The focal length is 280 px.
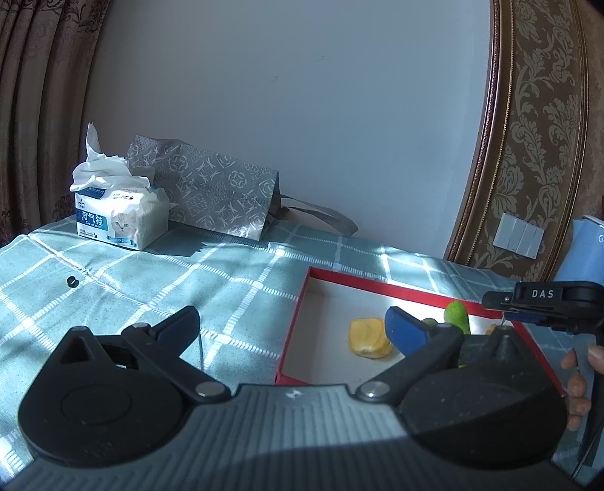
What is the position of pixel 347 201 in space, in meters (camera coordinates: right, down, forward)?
(0.140, -0.099, 0.709)

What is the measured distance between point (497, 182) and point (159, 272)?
727 mm

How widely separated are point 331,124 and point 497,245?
535mm

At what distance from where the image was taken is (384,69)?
0.585 m

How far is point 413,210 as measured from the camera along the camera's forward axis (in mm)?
682

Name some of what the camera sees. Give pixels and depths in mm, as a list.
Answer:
- yellow fruit (368, 338): 247 mm

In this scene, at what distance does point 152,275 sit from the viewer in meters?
0.308

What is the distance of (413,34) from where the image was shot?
0.533m

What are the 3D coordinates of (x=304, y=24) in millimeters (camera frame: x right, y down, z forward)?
(30, -566, 580)

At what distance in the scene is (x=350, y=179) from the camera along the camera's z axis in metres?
0.690

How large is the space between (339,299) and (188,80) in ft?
2.387

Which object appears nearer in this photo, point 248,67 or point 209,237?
point 209,237

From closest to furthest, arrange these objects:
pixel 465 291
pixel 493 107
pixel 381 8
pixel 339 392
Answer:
pixel 339 392
pixel 465 291
pixel 493 107
pixel 381 8

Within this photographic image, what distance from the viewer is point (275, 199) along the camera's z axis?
510mm

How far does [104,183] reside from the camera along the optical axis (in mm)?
333

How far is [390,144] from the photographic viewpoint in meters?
0.644

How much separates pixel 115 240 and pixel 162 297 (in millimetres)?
144

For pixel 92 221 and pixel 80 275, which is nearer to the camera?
pixel 80 275
